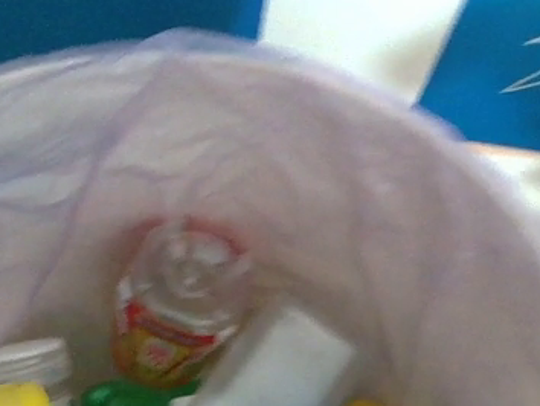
At what distance from the camera does the point at [353, 57] appear?
=> 41.4 cm
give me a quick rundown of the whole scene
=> Blurry view down into a container lined with a thin, pale translucent bag. A clear bottle with a red and yellow label sits inside, next to a white boxy item and some green, yellow and clear pieces along the bottom edge. Blue and white areas show beyond the rim.
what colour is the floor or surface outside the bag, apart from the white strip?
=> Blue
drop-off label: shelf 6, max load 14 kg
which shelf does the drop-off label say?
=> The label says shelf 6.
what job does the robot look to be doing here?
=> It looks like it's collecting or picking items in a lined bin, though no grasp is visible.
Tell me if the point at [292, 138] is farther away than the bin at [508, 281].
=> Yep
